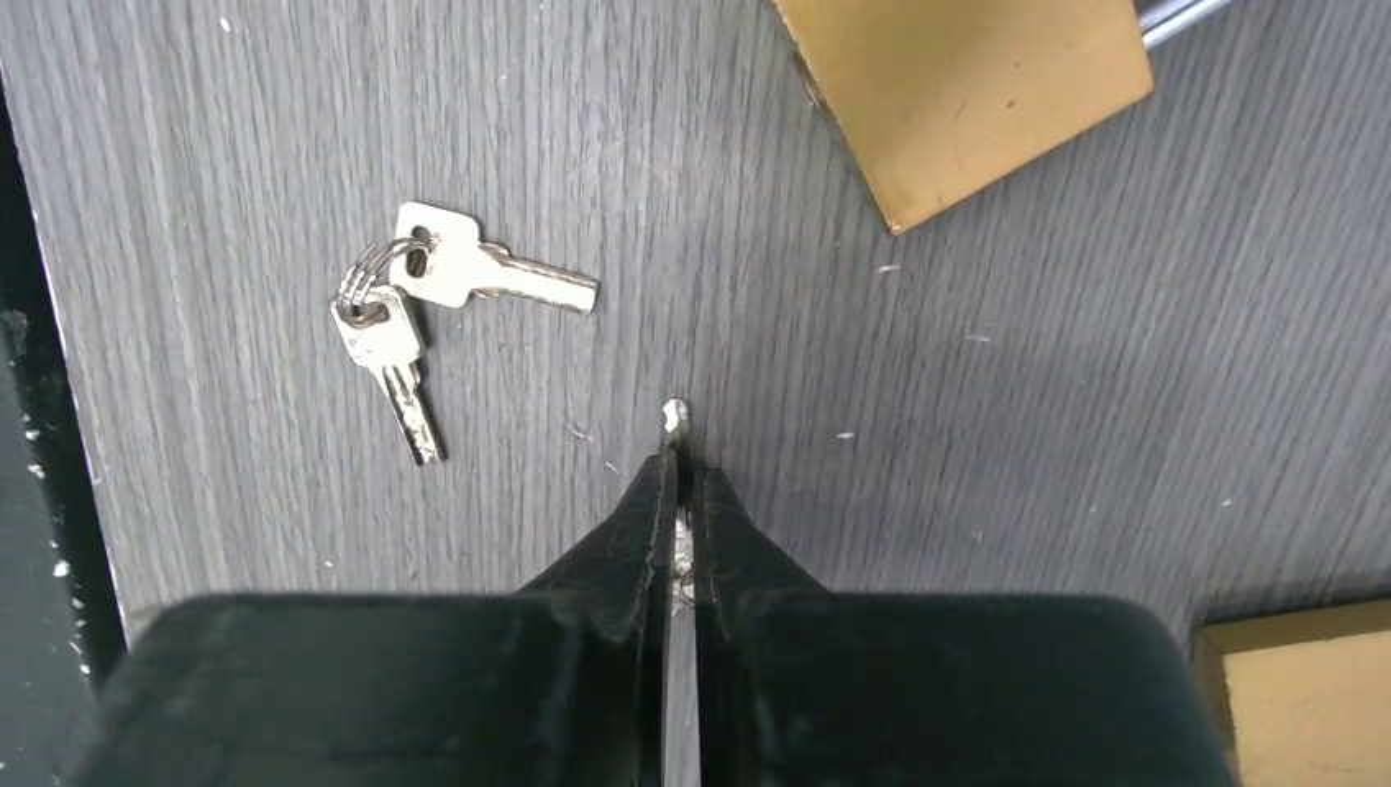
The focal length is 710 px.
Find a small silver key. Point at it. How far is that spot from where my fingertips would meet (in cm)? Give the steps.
Where the fingertips would meet: at (684, 476), depth ~ 14.9 cm
Small silver key: at (466, 269), depth ~ 13.8 cm
Ahead = object depth - fingertip depth = 13.8 - 14.9 = -1.1 cm
Right of the fingertips ~ -4.2 cm
Down from the fingertips ~ -4.2 cm
Total distance = sqrt(ahead**2 + right**2 + down**2) = sqrt((-1.1)**2 + (-4.2)**2 + (-4.2)**2) = 6.0 cm
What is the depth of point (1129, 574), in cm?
15.1
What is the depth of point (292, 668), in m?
0.032
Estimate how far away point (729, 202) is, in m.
0.132
